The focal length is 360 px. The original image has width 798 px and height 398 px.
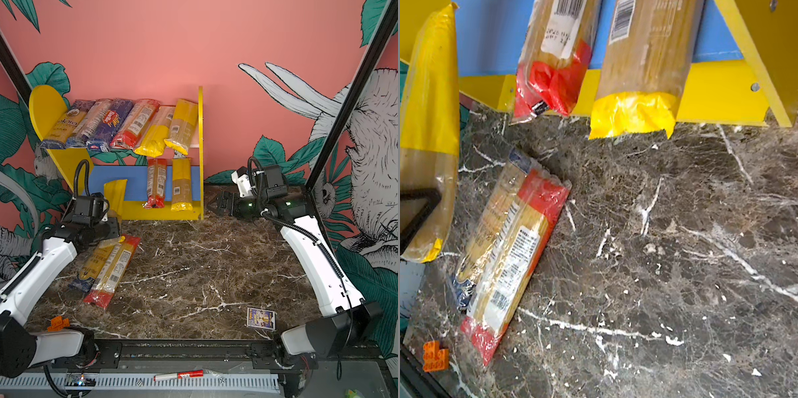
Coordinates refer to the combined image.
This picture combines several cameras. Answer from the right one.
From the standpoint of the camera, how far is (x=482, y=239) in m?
0.592

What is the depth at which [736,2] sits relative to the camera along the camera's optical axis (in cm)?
23.4

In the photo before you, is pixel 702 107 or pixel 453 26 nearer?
pixel 453 26

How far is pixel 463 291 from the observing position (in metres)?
0.594

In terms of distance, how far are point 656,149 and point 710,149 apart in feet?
0.230

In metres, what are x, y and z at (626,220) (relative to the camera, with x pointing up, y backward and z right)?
(-0.027, -0.477, 0.035)

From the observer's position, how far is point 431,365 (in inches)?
24.86

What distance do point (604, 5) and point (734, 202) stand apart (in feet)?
0.765

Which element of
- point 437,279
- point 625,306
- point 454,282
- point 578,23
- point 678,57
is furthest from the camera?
point 437,279

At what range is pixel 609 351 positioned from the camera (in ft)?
1.477

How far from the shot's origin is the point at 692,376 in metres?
0.388

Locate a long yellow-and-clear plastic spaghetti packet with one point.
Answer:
(427,117)

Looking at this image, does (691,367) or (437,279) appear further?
(437,279)

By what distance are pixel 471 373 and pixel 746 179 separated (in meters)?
0.507

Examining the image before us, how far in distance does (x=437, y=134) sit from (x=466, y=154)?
0.342 metres

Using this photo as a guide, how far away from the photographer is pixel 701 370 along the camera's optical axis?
384mm

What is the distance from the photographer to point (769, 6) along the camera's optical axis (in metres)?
0.278

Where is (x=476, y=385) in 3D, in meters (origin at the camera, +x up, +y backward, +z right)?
(-0.284, -0.576, -0.201)
